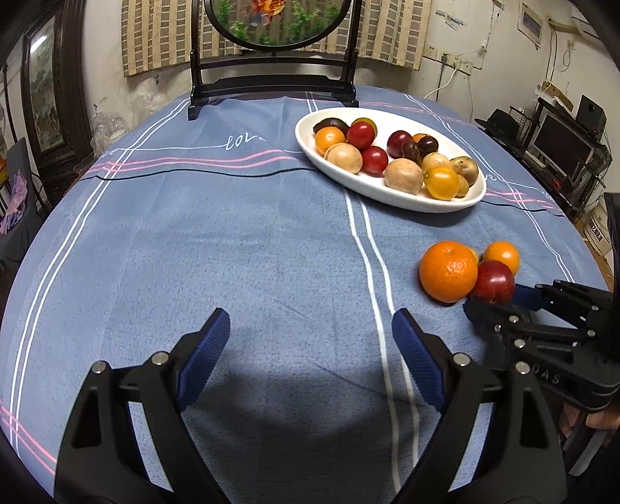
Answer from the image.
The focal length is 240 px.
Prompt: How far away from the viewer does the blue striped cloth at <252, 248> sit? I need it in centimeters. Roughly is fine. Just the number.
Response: 18

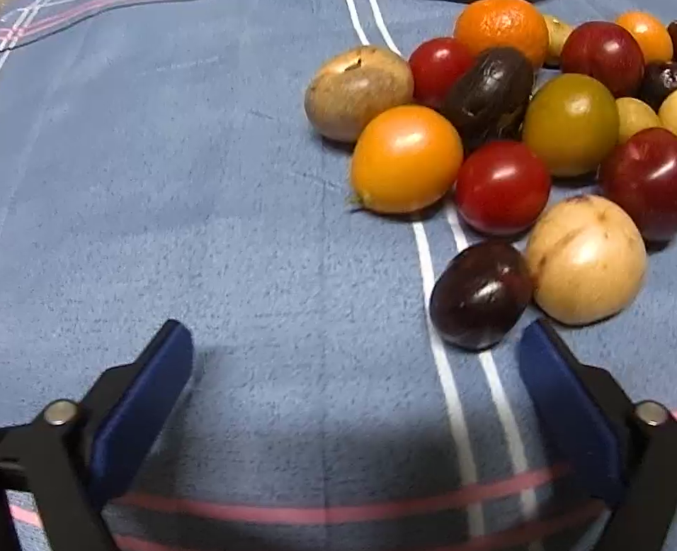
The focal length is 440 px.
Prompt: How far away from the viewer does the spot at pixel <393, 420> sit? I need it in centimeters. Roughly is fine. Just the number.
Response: 11

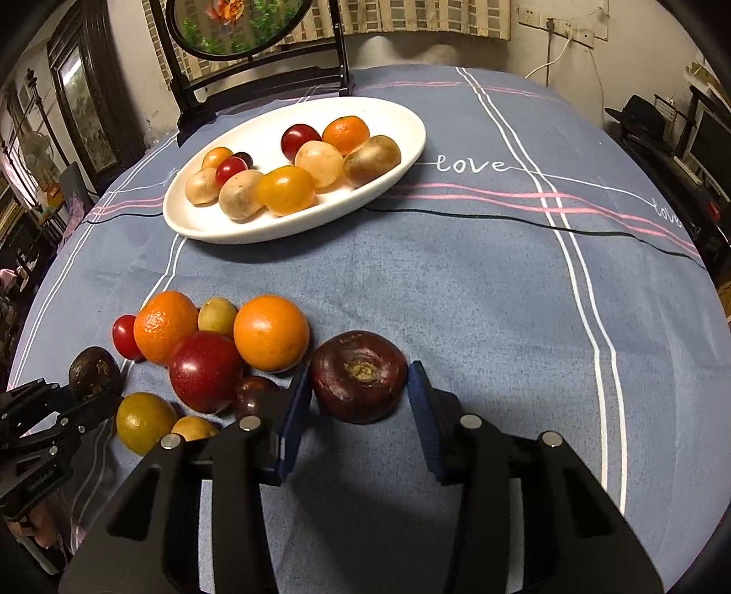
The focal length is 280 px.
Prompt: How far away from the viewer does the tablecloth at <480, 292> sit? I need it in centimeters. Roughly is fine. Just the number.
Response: 15

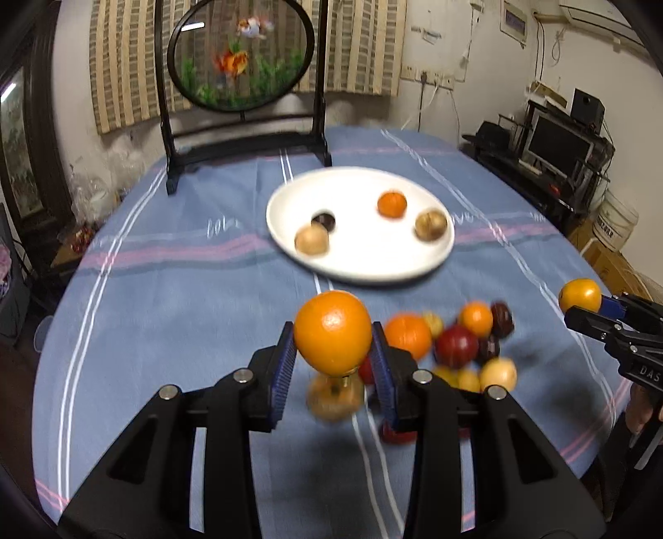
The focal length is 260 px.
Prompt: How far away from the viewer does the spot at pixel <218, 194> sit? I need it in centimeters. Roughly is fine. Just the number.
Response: 41

